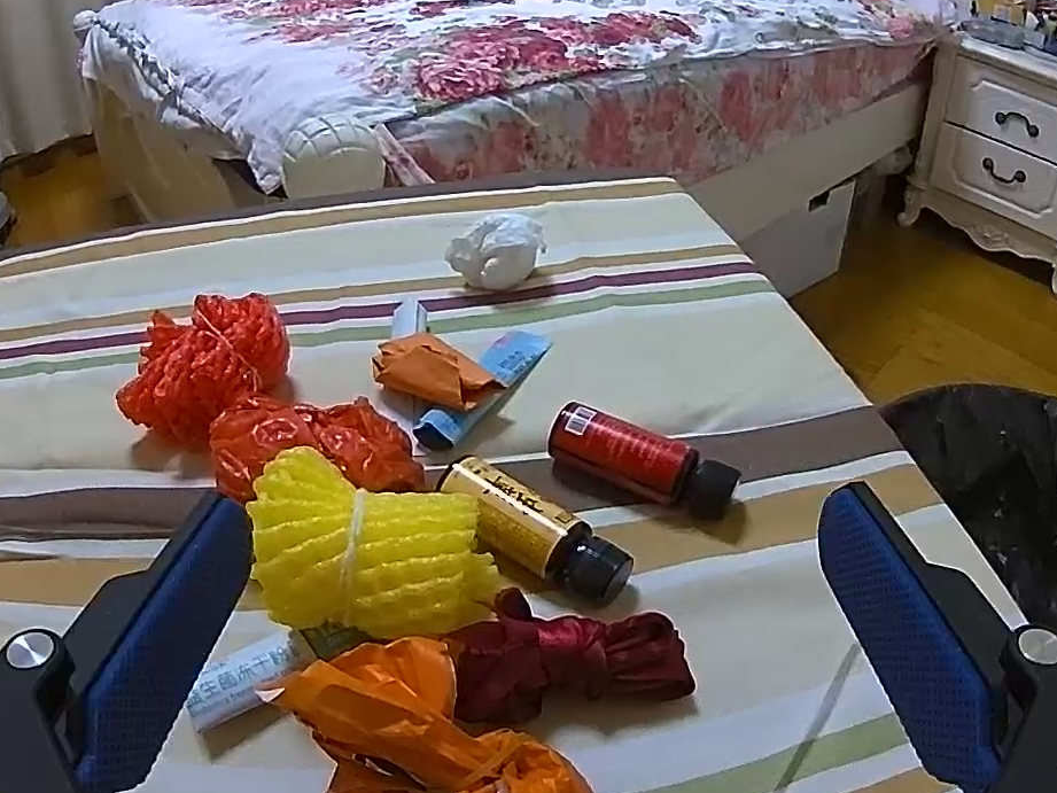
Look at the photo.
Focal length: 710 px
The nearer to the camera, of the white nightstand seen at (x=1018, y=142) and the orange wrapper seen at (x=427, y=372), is the orange wrapper.
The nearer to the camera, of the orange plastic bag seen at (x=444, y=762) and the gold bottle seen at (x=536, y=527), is the orange plastic bag.
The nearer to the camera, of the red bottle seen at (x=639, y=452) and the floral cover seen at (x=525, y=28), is the red bottle.
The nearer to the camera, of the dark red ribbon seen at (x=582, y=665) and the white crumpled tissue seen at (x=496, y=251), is the dark red ribbon.
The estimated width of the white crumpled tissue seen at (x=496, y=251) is 0.049 m.
